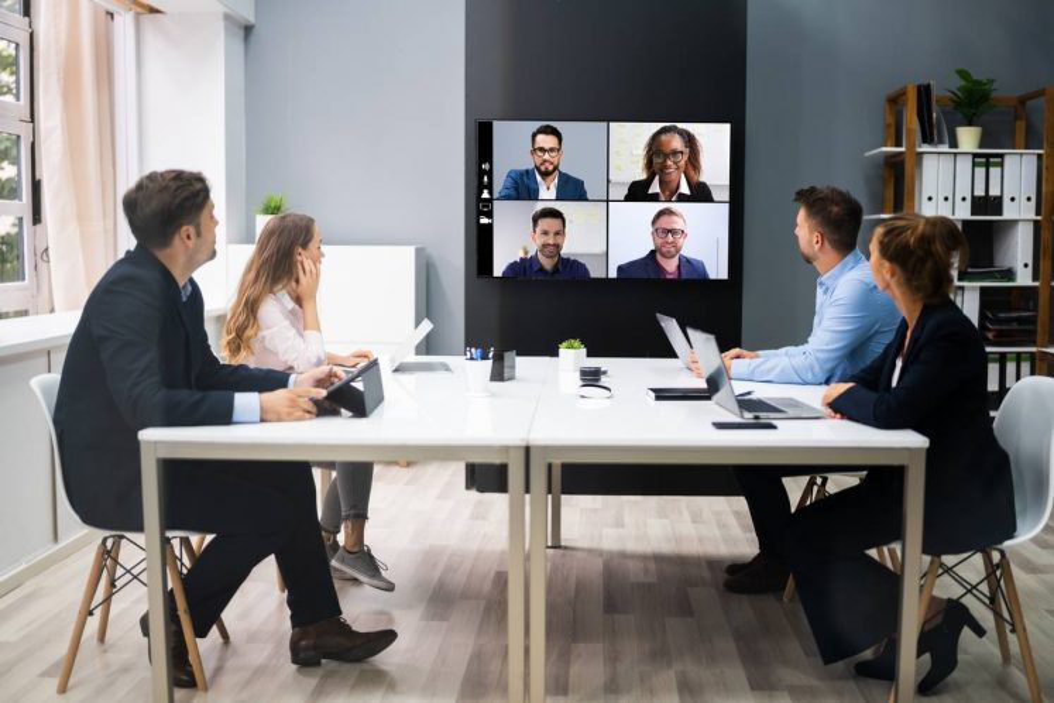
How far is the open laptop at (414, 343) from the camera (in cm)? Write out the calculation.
Opposite edges: (388, 366), (446, 366)
Physical size: about 20.5 cm
Size in the image = 446 - 388 = 58 px
Focal length: about 1130 px
Depth = focal length * physical size / size in the image = 1130 * 20.5 / 58 = 399.4 cm
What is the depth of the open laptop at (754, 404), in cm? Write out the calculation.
Opposite edges: (687, 328), (821, 418)
Physical size: about 43.7 cm
Size in the image = sqrt((821 - 687)^2 + (418 - 328)^2) = 161 px
Depth = focal length * physical size / size in the image = 1130 * 43.7 / 161 = 306.7 cm
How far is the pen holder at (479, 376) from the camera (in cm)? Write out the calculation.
Opposite edges: (478, 360), (478, 396)
Physical size: about 10.9 cm
Size in the image = 396 - 360 = 36 px
Depth = focal length * physical size / size in the image = 1130 * 10.9 / 36 = 342.1 cm
